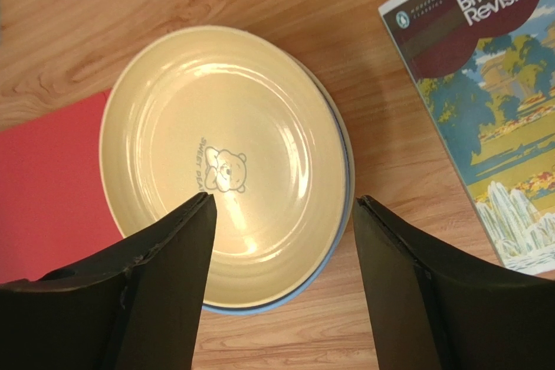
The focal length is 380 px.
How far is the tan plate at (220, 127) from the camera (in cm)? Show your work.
True size ≈ 19.0 cm
Opposite edges: (121, 75), (329, 248)
Size in the image = √((329 - 121)² + (248 - 75)²) = 271 px
Distance from the camera = focal length × true size / size in the image = 380 × 19.0 / 271 = 26.6 cm
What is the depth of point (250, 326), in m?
0.332
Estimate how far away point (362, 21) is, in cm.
27.9
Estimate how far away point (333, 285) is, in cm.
30.2
